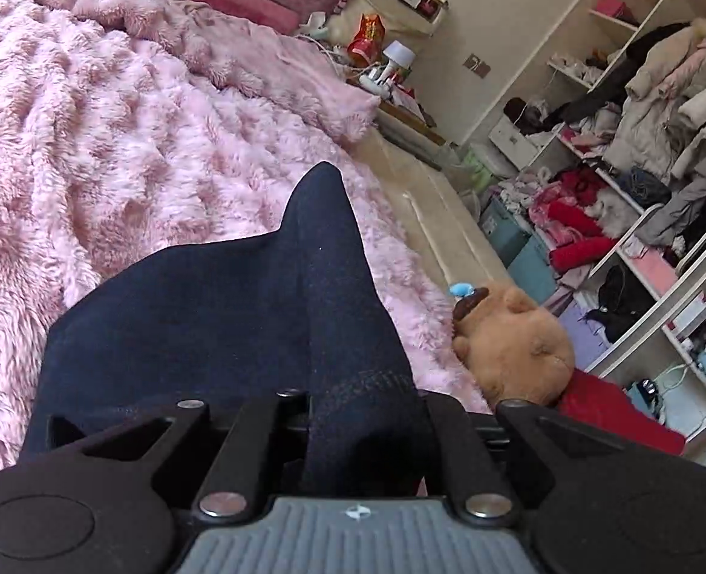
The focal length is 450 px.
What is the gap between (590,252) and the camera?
174.4 cm

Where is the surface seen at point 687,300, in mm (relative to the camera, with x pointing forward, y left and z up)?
(1404, -1291, -64)

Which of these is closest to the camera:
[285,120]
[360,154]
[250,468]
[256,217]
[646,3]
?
[250,468]

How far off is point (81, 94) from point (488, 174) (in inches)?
89.43

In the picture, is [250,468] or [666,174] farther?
[666,174]

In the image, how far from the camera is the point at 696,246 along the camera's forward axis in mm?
1372

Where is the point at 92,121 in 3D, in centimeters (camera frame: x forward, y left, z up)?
(41.4, 28.8, 17.8)

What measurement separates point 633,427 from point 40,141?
0.779m

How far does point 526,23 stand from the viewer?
2.124 meters

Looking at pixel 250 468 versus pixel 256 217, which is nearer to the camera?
pixel 250 468

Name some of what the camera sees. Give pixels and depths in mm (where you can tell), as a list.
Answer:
- dark navy knit pants [233,309]
- fluffy pink bed blanket [22,134]: 325 mm

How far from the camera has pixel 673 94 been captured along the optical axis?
1511mm

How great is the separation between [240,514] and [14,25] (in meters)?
0.748

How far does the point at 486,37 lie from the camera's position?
2170 mm

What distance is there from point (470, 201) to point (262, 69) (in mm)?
1608

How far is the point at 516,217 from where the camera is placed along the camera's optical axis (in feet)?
6.910

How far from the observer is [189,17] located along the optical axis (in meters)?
0.721

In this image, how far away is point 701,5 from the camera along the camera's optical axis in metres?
1.465
